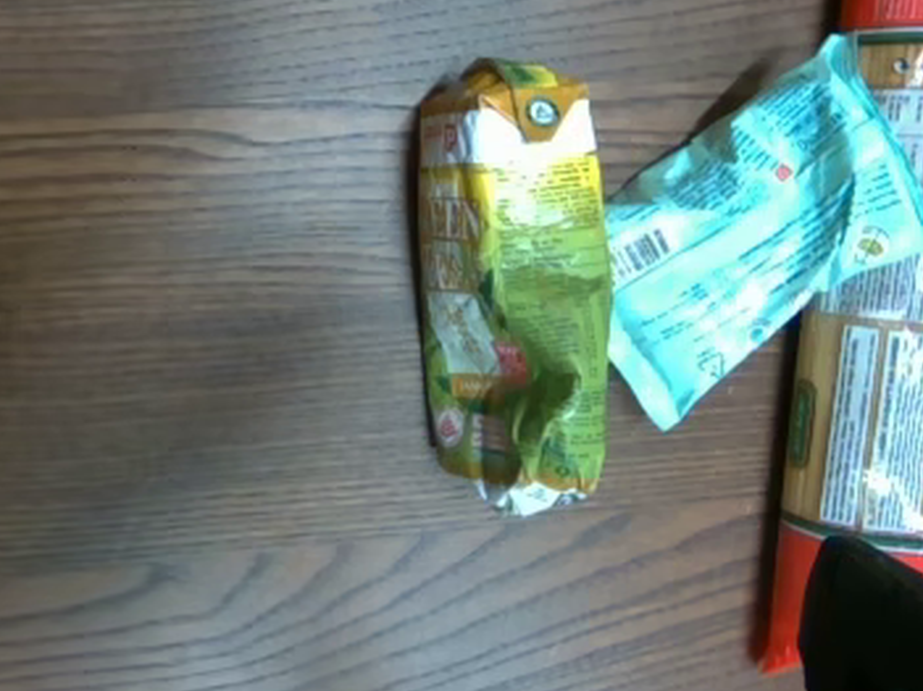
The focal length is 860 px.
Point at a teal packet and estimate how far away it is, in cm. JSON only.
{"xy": [777, 208], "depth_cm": 29.1}
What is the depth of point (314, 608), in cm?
32.3
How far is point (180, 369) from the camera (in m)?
0.303
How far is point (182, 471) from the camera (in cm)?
30.9
